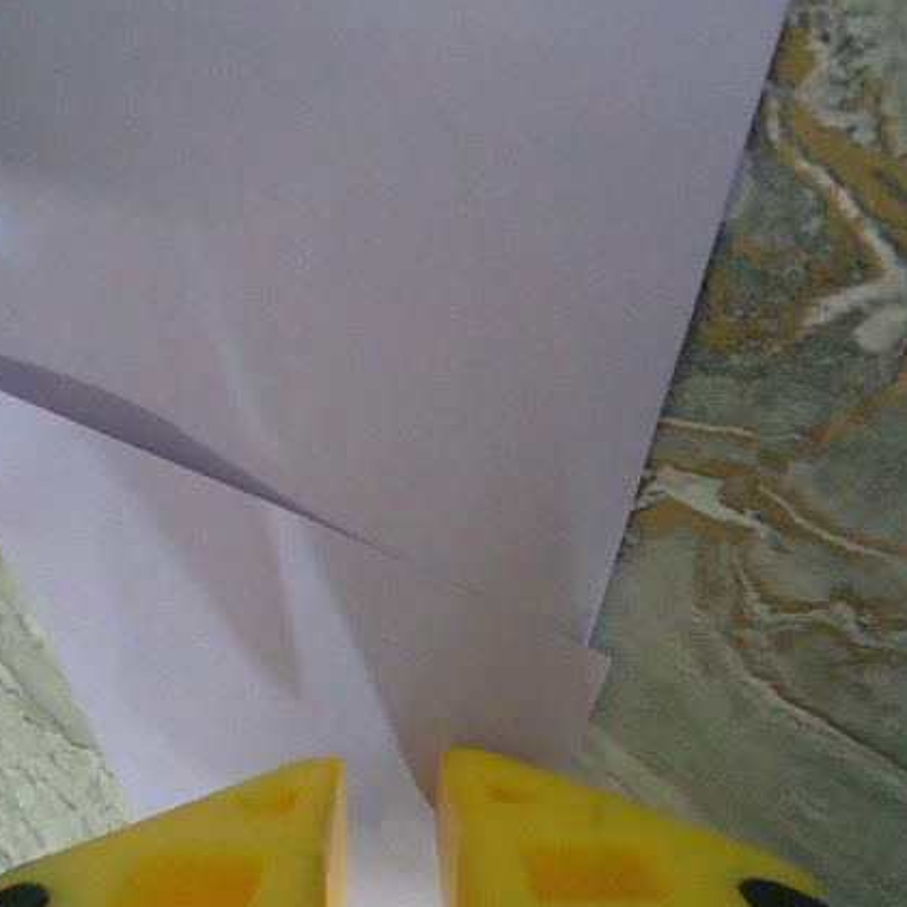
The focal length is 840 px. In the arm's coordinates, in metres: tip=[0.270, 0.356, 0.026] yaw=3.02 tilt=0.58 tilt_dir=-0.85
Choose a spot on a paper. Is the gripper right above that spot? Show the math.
Paper: at (307, 304)
Spot straight below the gripper: (416, 774)
Gap right in the image ≈ -0.012 m
Gap up in the image ≈ 0.055 m
Image right, in the arm's axes = (cos(yaw), sin(yaw)) = (cos(3.02), sin(3.02)) = (-0.993, 0.121)
Image up, in the arm's axes = (-sin(yaw), cos(yaw)) = (-0.121, -0.993)
Move = gap right × image right + gap up × image up = -0.012 × (-0.993, 0.121) + 0.055 × (-0.121, -0.993) = (0.005, -0.056) m
Goal = tip + move = (0.270, 0.356) + (0.005, -0.056) = (0.275, 0.300) m
Length of the move = √(0.005² + (-0.056)²) = 0.056 m
Lined up (within 0.02 m)? 0.056 ≥ 0.02, so no
